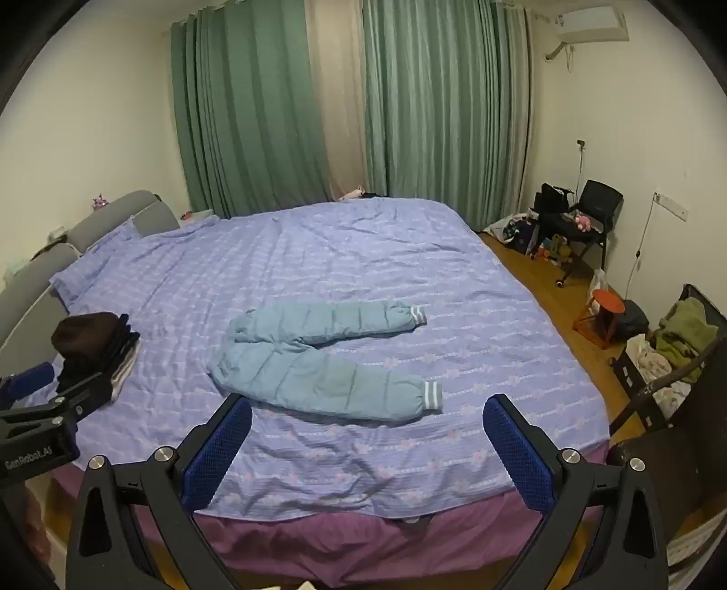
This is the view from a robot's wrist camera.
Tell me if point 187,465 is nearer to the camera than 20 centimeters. yes
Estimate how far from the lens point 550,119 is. About 178 centimeters.
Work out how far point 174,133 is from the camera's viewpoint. It's about 181 centimeters away.
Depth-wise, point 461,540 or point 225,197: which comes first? The nearer one is point 461,540.
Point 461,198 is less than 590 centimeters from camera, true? yes
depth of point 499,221 That's 244 centimeters.
